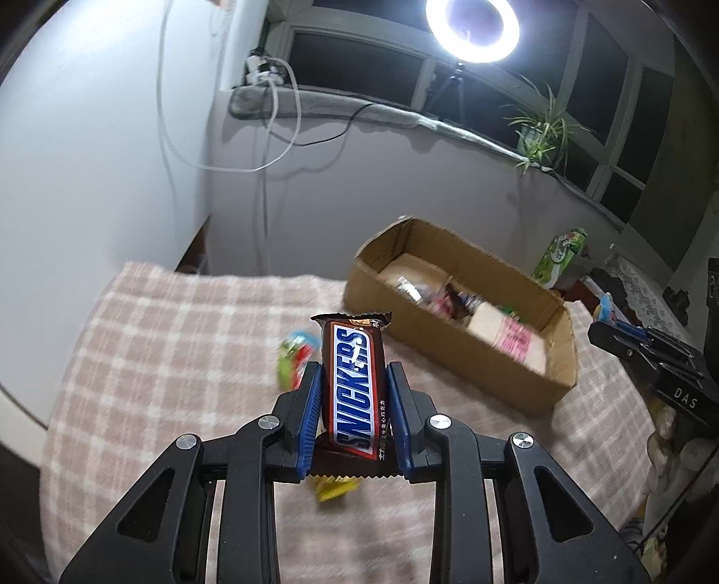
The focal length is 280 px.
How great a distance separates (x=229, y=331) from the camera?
237mm

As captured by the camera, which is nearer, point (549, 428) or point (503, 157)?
point (549, 428)

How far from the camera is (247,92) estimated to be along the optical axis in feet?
1.431

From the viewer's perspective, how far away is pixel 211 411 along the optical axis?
180mm

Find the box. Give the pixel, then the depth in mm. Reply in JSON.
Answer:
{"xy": [472, 359], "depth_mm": 231}

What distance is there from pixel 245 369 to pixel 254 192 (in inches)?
20.94

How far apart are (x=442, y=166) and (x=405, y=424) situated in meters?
0.687

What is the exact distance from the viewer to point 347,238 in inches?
28.83

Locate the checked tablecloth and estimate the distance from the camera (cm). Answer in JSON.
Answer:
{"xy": [157, 359], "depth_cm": 19.4}

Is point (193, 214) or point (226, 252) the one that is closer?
point (193, 214)

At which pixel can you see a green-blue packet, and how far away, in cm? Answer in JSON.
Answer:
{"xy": [292, 354], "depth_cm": 21.2}

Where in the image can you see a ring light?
[472,32]

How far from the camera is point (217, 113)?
0.455m

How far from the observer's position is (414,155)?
59.3 cm

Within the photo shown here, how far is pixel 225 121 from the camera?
476mm

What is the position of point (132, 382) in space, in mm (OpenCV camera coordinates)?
(-187, 71, 169)

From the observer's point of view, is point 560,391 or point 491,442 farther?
point 560,391

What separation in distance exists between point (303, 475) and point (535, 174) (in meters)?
0.896

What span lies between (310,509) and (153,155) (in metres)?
0.461

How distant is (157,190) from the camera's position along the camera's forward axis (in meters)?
0.326

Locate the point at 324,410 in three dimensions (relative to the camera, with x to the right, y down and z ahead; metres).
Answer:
(-0.012, 0.043, 0.100)
